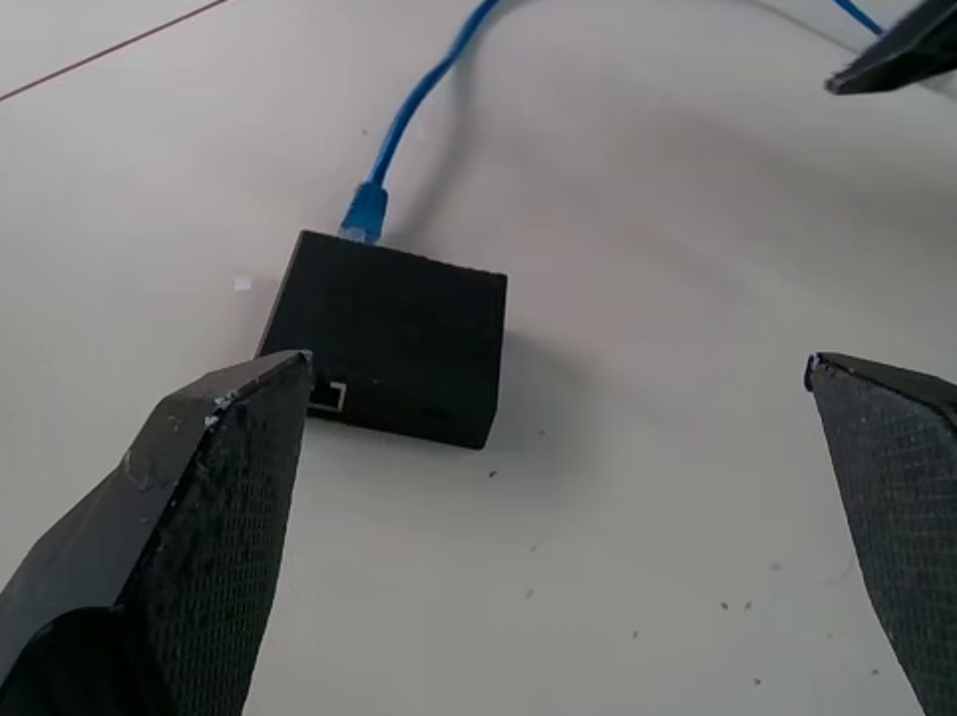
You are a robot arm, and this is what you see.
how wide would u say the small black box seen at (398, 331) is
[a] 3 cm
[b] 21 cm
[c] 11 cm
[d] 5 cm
[d]
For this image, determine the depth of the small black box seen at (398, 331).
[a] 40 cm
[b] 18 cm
[b]
